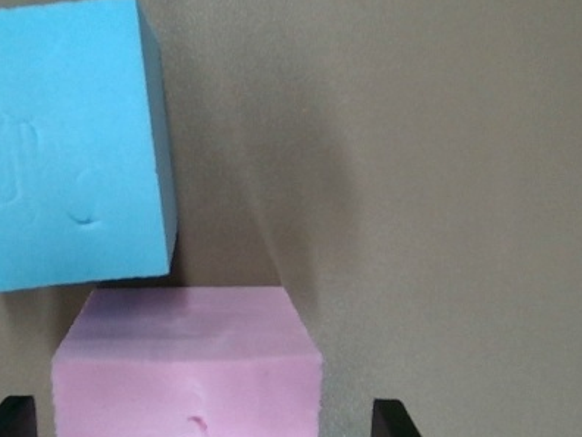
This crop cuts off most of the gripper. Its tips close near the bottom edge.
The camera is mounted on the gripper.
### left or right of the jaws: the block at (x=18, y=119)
left

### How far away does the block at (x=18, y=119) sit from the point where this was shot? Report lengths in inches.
5 inches

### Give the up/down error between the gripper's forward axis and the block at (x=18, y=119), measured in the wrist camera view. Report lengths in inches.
up 3 inches

